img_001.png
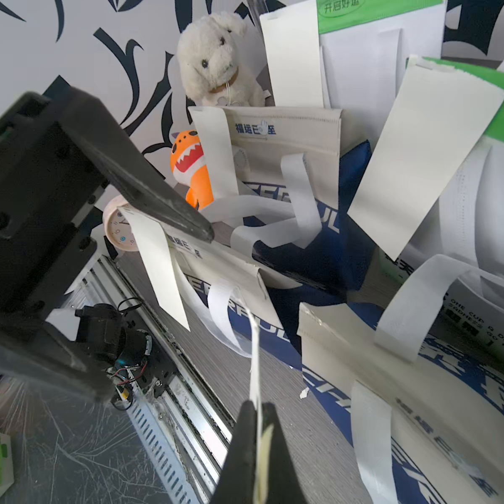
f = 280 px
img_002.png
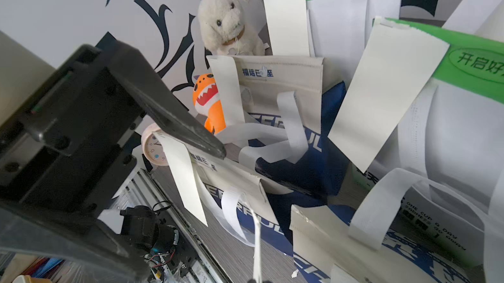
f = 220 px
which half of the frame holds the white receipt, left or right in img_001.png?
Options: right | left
right
